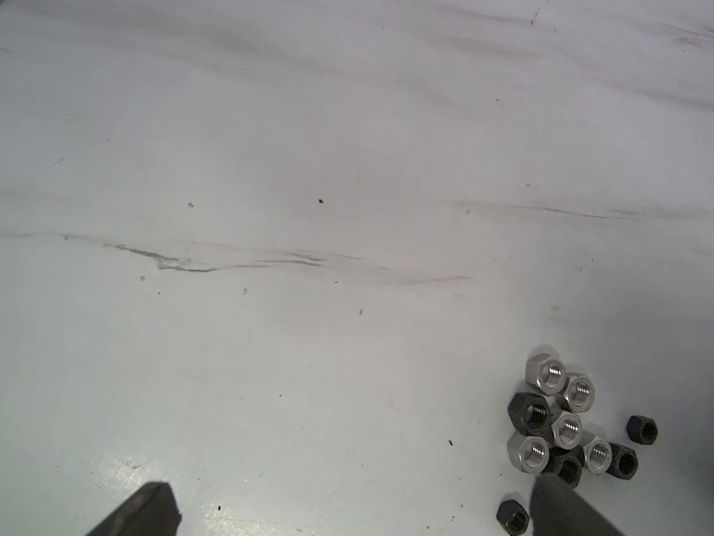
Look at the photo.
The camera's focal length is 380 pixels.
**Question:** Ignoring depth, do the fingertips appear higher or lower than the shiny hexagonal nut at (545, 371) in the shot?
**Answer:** lower

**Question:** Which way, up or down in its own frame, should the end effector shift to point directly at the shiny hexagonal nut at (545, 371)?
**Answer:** down

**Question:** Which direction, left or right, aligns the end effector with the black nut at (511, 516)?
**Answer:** right

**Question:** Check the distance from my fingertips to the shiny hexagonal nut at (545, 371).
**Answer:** 22.5 centimeters

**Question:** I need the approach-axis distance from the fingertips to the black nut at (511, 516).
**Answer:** 9.6 centimeters

